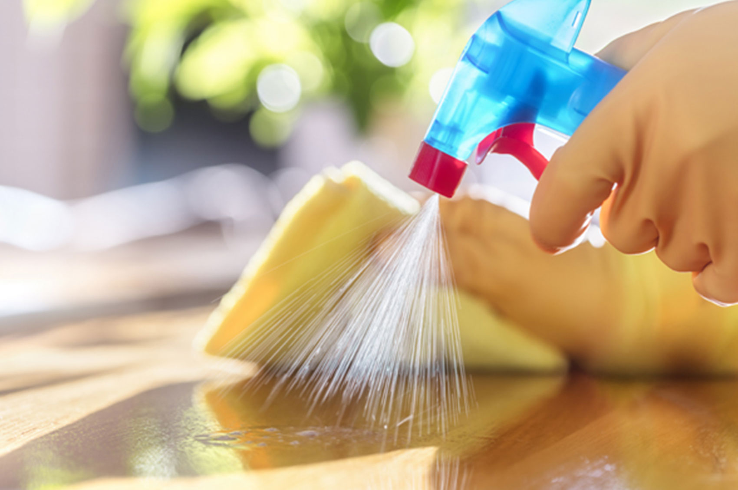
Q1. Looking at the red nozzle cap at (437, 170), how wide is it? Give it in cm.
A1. Roughly 2.1 centimetres.

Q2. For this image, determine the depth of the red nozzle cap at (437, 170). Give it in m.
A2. Roughly 0.438 metres.

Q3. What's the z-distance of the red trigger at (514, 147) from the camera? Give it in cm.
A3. Roughly 44.4 centimetres.

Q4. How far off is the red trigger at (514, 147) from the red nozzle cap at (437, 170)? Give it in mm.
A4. Roughly 35 millimetres.

